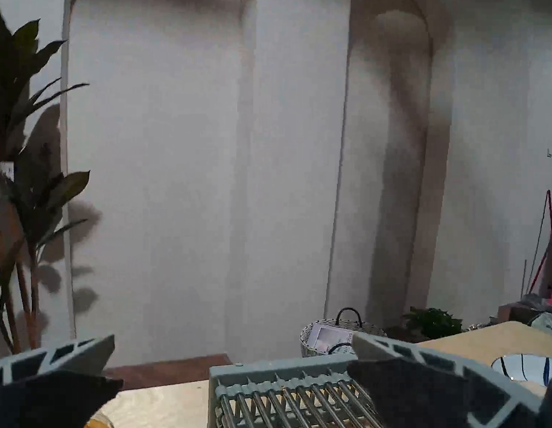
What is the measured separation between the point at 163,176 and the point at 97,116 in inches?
15.69

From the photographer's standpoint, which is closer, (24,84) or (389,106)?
(24,84)

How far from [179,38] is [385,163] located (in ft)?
4.478

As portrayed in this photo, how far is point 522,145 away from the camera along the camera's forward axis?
8.160 ft

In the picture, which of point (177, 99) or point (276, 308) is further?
point (276, 308)

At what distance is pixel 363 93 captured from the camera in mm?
2078

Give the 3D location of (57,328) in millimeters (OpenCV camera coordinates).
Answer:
(-931, 485, 1365)

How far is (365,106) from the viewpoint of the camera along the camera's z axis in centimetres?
209.5

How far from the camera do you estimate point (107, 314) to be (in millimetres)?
1633

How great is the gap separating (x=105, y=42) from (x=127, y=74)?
169 mm

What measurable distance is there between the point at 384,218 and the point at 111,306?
1.675 m

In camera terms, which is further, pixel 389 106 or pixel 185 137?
pixel 389 106

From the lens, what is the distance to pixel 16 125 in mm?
1195

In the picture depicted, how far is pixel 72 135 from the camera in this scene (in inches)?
57.57

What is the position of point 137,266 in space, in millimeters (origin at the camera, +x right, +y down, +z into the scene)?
(-676, 252, 1664)

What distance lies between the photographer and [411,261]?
239.9 cm

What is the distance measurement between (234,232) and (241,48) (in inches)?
35.45

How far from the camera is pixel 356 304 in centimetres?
228.9

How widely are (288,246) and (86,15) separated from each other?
55.47 inches

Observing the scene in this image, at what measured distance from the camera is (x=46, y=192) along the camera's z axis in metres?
1.232

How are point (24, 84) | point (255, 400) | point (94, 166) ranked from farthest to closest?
point (94, 166)
point (24, 84)
point (255, 400)

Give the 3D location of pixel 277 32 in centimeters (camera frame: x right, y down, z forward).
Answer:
(1.5, -82.3, 160.5)

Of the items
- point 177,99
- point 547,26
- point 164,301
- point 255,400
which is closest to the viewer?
point 255,400
